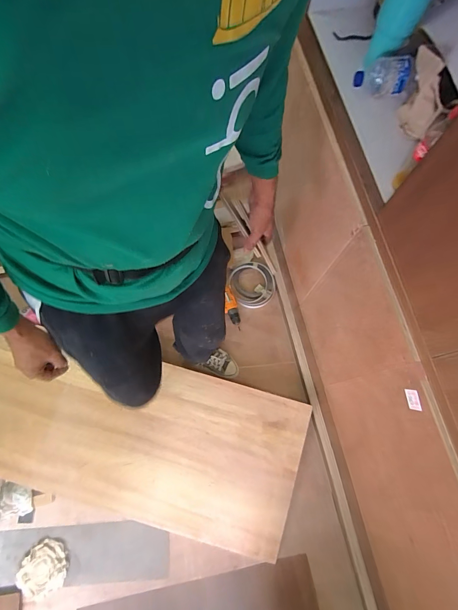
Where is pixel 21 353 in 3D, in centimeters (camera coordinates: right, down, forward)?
(-37.9, 9.2, 53.5)

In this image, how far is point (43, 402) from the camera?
117.1 centimetres

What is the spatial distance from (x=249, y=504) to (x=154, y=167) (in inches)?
48.10

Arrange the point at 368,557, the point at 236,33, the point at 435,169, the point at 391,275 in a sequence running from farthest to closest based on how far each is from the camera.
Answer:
the point at 368,557 > the point at 391,275 > the point at 435,169 > the point at 236,33

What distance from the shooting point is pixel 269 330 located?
142.6 centimetres

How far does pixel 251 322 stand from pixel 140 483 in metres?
0.824

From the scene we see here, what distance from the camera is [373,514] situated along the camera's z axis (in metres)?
0.947

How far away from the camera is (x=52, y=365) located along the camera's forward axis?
607 mm

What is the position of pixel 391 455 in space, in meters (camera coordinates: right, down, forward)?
(0.439, 0.417, 0.805)

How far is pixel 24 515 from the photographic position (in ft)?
3.551

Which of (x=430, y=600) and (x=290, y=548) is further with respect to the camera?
(x=290, y=548)

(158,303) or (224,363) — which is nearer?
(158,303)

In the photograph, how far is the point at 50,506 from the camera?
3.657ft

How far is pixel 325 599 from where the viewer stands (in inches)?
41.37

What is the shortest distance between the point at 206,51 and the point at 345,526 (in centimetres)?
145.1

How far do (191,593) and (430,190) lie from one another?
143.0cm

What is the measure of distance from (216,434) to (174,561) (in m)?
0.498

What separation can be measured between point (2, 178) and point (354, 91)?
0.932 meters

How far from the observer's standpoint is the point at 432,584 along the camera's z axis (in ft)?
2.308

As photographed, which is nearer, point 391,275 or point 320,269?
point 391,275

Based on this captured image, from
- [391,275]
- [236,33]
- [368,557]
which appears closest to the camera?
[236,33]

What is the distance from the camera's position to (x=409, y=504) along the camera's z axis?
2.480ft

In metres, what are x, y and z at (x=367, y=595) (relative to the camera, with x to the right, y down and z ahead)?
(0.513, 1.082, 1.041)
